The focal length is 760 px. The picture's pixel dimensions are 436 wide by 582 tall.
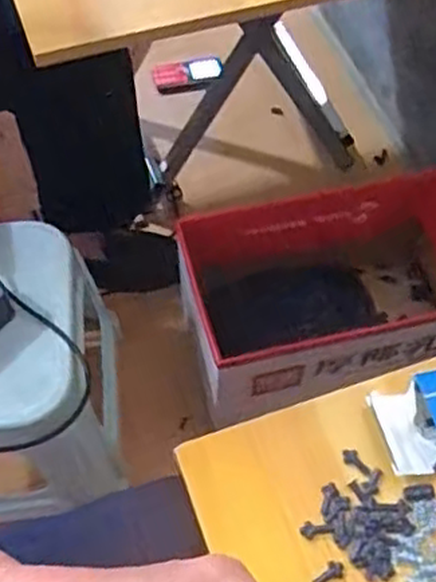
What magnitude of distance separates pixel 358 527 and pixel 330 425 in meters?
0.065

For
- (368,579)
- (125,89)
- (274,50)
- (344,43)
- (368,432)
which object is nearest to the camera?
(368,579)

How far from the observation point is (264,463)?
1.555 ft

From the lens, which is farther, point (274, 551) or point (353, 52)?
point (353, 52)

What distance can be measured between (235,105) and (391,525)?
96.1 centimetres

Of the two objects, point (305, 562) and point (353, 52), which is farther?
point (353, 52)

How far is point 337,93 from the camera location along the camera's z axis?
4.575 ft

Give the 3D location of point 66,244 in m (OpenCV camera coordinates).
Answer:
(-0.175, -0.054, 0.881)

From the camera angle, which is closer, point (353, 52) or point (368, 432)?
point (368, 432)

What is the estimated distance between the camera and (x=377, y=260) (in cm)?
112.8

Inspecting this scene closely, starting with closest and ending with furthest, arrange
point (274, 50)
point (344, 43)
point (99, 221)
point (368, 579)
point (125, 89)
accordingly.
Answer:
point (368, 579), point (125, 89), point (99, 221), point (274, 50), point (344, 43)

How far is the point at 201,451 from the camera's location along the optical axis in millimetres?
477

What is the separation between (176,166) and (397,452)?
2.619ft

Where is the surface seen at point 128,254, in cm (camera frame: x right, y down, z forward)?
(-12.9, -5.3, 109.2)

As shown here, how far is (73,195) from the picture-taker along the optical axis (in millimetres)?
1043

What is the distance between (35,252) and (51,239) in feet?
0.086

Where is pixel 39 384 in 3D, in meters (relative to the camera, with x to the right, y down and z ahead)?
(-0.177, 0.093, 0.762)

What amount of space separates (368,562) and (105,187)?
71.6 centimetres

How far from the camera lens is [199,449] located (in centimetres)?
47.9

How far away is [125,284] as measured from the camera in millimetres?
1119

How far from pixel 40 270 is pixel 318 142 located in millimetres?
652

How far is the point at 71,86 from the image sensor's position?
0.945 meters

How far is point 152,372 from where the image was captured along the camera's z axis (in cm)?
103.7
